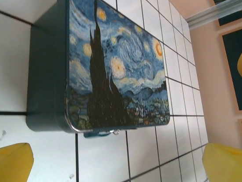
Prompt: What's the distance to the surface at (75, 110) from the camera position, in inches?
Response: 5.0 in

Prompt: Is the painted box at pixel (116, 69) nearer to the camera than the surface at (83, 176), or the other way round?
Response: The painted box at pixel (116, 69)

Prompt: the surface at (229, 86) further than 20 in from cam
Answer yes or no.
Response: Yes

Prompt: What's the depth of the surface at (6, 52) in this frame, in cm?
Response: 16.4 cm

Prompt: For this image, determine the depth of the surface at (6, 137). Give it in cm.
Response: 15.2 cm

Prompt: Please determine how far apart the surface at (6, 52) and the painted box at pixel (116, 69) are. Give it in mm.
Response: 109 mm

